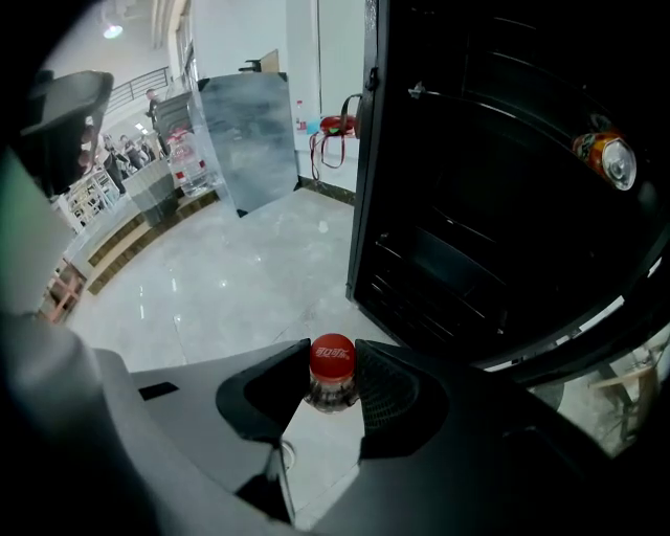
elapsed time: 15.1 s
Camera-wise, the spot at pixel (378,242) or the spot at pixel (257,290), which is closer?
The spot at pixel (378,242) is nearer the lens.
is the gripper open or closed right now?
It's partly closed, with its jaws around a red-capped bottle.
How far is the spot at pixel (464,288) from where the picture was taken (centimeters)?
Estimated at 32.1 centimetres.
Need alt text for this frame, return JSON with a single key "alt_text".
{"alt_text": "Wrist camera view of a gripper around a red-capped bottle, beside an open black cabinet in a room with a shiny pale floor."}
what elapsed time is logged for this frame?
The logged elapsed time is 15.1 s.
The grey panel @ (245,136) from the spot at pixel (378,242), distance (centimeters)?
Best guess: 92.6 centimetres.
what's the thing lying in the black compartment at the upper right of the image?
an orange drink can
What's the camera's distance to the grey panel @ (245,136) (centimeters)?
That's 65.5 centimetres.
